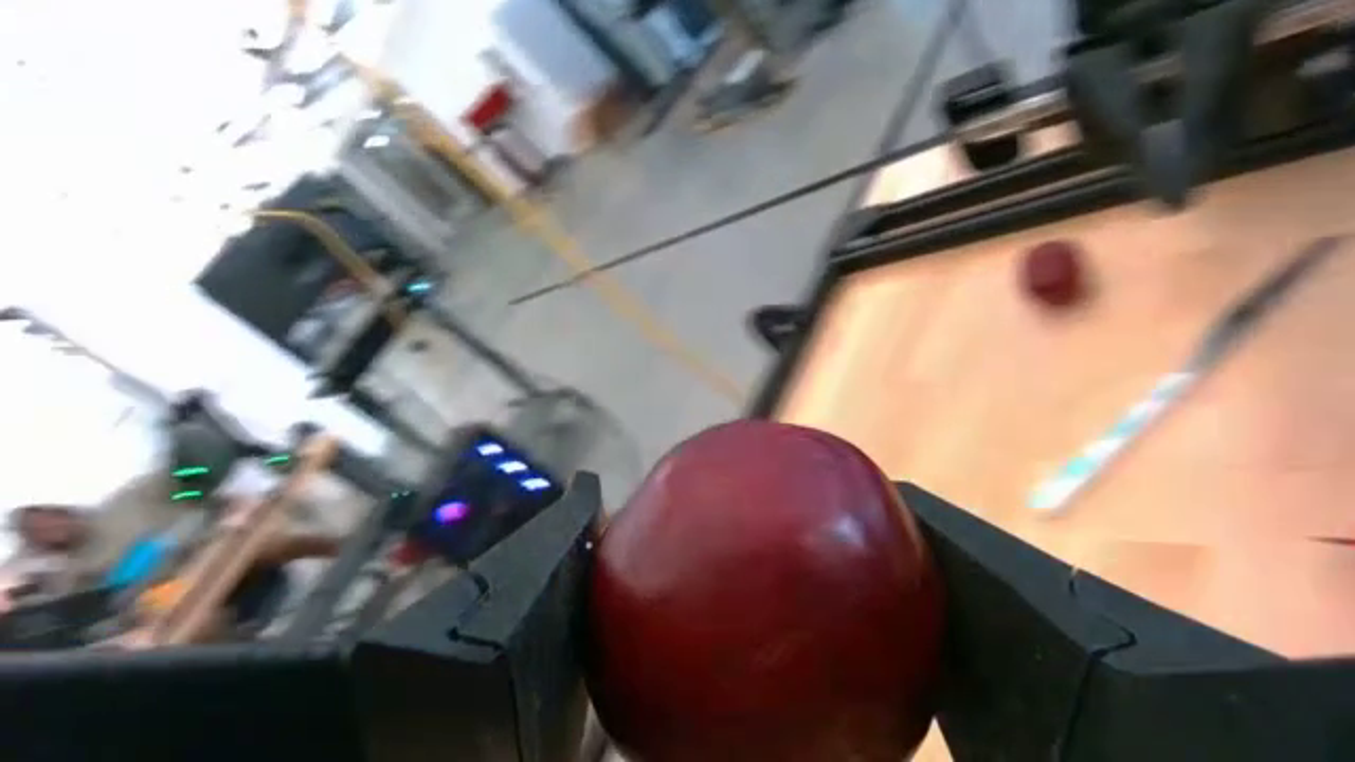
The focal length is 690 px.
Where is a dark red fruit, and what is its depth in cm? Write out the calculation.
Location: (763, 583)
Opposite edges: (587, 590), (941, 590)
Span in pixels = 941 - 587 = 354 px
Real span ≈ 4.2 cm
Depth = focal length · real span / span in pixels = 690 · 4.2 / 354 = 8.2 cm
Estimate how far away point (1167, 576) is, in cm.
33.6
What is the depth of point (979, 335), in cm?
53.5
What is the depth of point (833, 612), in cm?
7.4
